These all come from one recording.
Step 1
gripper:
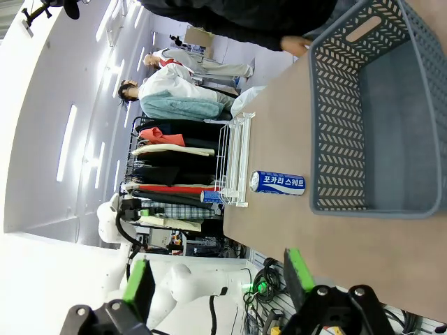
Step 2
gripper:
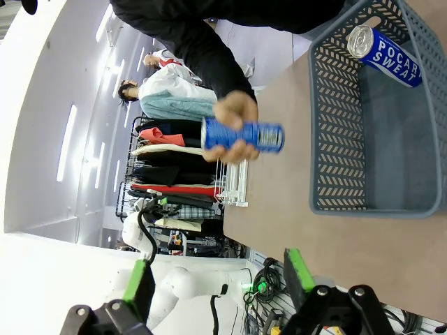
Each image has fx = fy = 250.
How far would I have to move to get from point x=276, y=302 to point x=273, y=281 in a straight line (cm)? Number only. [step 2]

7.1

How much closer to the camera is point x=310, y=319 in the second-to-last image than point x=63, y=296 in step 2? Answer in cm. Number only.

73.3

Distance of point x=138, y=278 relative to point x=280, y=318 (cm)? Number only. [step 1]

74.7

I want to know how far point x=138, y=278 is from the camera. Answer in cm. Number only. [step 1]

11.0

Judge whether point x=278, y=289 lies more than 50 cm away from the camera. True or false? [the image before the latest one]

true

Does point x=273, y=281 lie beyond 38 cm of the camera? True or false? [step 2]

true

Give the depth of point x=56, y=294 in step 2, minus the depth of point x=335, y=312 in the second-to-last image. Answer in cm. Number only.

72.6

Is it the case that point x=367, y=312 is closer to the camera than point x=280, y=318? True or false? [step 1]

true

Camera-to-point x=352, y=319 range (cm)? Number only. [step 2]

8.3

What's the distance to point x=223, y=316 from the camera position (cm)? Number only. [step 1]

94.6

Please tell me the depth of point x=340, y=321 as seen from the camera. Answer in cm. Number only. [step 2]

8.6

